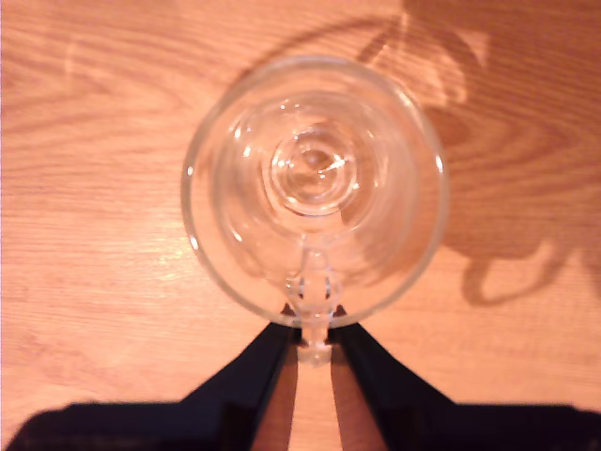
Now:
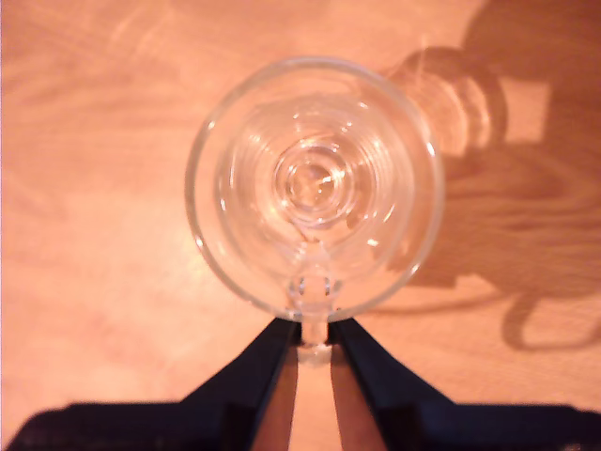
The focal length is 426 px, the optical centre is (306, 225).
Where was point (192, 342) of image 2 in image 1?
[130, 346]
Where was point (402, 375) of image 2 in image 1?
on the gripper
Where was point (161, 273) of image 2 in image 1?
[85, 281]
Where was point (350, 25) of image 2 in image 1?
out of view
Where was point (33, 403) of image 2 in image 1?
out of view
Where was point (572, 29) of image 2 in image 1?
out of view
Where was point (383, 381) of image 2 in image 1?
on the gripper
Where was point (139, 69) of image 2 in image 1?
[21, 71]
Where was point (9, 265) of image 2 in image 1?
out of view
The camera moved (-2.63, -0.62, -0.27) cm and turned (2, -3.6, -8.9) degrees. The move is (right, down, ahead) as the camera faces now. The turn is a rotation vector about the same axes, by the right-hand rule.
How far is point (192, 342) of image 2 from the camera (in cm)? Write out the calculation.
Same point in image 1: (130, 346)
Lens distortion: small
Corrected for the turn = (130, 346) rotated by (-2, 3.6, 8.9) degrees = (142, 333)
Parallax in x = 142 − 192 = -50 px
Pixels from centre = 142 − 306 = -164 px
Depth = (focal length × move right − pixels from centre × move ahead) ÷ parallax = (426 × (-2.63) − (-164) × (-0.27)) ÷ (-50) = (-1120.38 − 44.28) ÷ (-50) = -1164.66 ÷ (-50) = 23.3 cm
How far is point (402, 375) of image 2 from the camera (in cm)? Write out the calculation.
Same point in image 1: it moves with the camera, so can't triangulate
Estimated depth ≈ 8.8 cm
